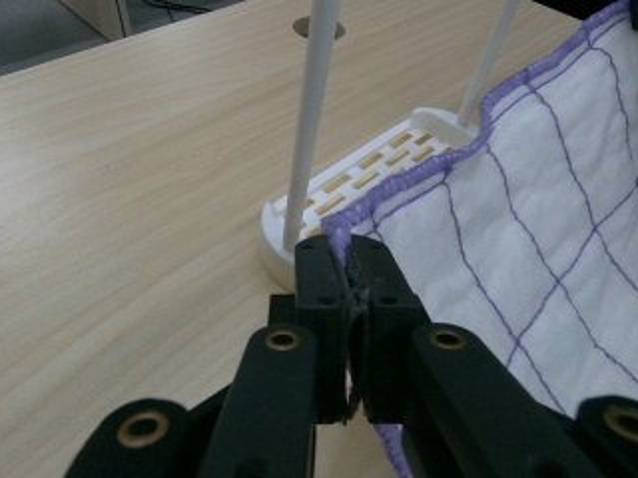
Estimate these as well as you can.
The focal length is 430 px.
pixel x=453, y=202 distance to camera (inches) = 6.8
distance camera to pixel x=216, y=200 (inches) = 10.0
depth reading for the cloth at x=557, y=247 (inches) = 8.4
